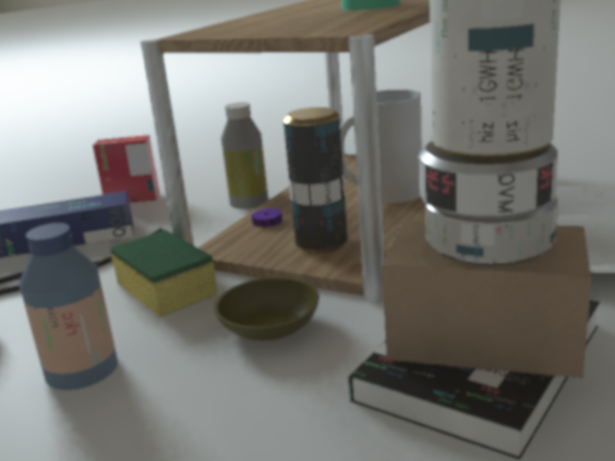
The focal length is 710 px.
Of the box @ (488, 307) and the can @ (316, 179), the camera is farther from the can.
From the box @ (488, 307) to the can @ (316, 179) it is 24.8 centimetres.
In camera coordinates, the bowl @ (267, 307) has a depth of 61.2 centimetres.
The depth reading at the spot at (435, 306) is 46.6 centimetres.
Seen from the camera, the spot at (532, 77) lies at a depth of 40.5 centimetres.
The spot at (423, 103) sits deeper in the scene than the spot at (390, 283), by 80.8 centimetres.
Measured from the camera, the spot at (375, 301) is 61.4 centimetres away.
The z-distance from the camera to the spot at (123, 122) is 134.9 centimetres.
